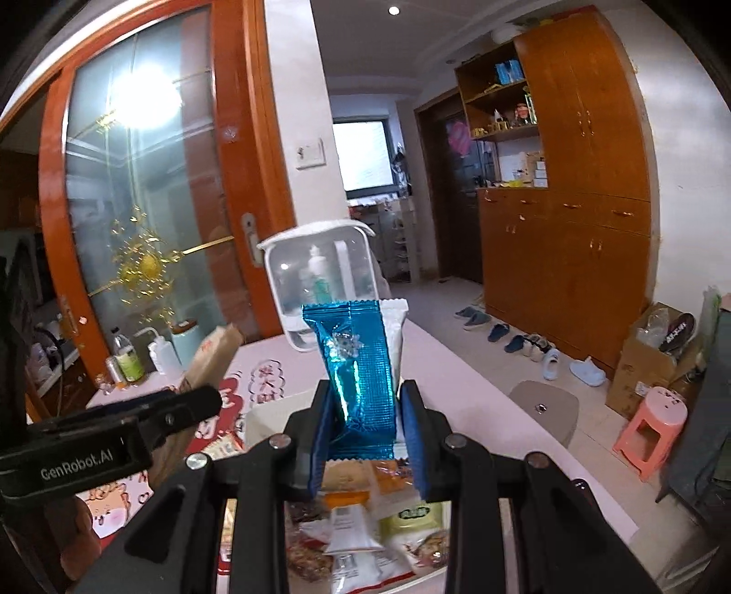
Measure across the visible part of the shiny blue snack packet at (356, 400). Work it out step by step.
Actual size ~ 7.0 cm
Opposite edges: (341, 301), (365, 459)
Size in the image = sqrt((365 - 341)**2 + (459 - 301)**2) = 160 px
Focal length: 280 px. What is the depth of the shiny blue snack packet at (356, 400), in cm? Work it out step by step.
Distance = focal length * actual size / size in the image = 280 * 7.0 / 160 = 12.2 cm
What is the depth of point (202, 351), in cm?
15.8
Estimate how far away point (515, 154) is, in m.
1.72
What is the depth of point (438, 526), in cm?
24.3
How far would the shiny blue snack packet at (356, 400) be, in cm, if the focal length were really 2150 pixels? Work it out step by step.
Distance = focal length * actual size / size in the image = 2150 * 7.0 / 160 = 94.1 cm
